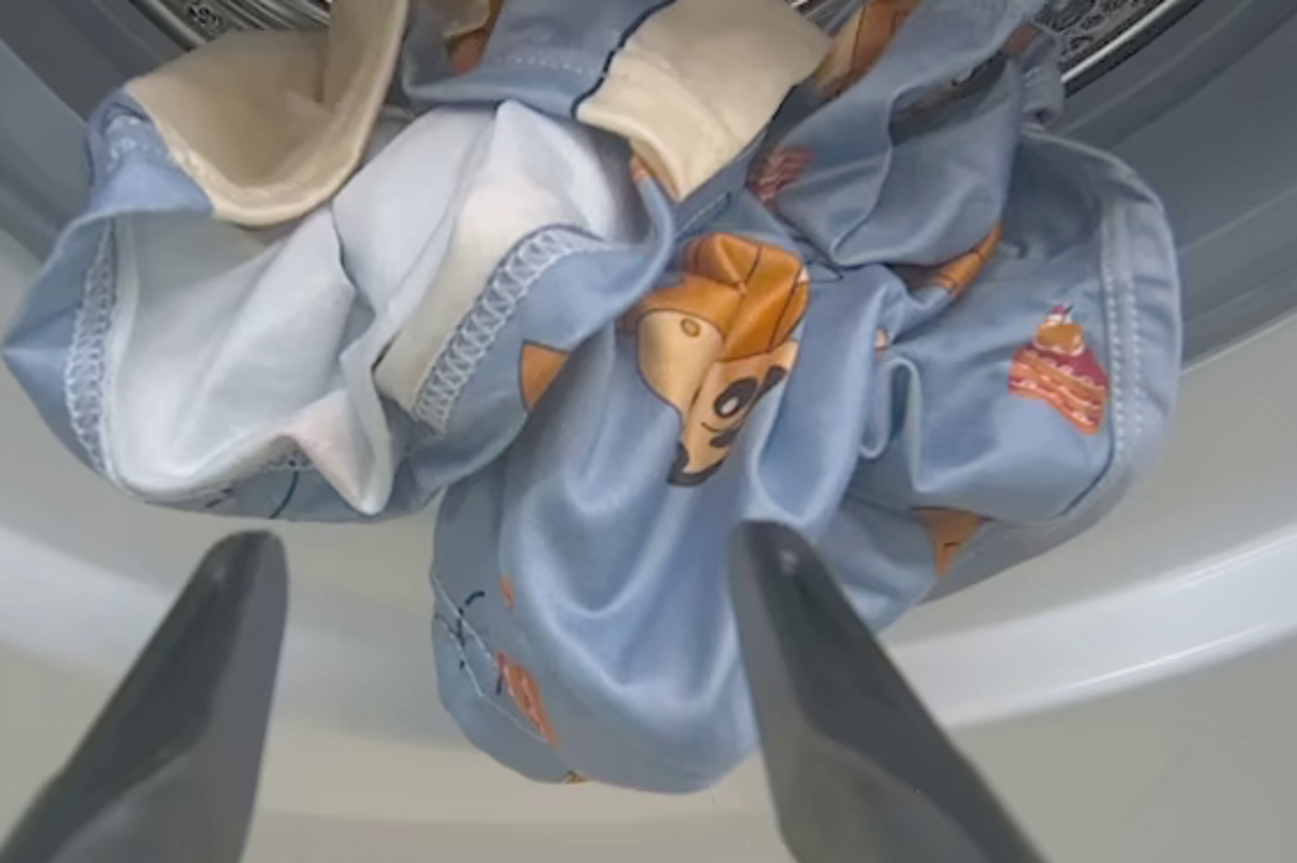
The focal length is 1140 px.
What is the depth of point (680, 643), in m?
0.161
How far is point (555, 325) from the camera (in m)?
0.154
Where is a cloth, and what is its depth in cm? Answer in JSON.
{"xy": [627, 267], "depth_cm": 15.8}
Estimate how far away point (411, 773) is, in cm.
28.2
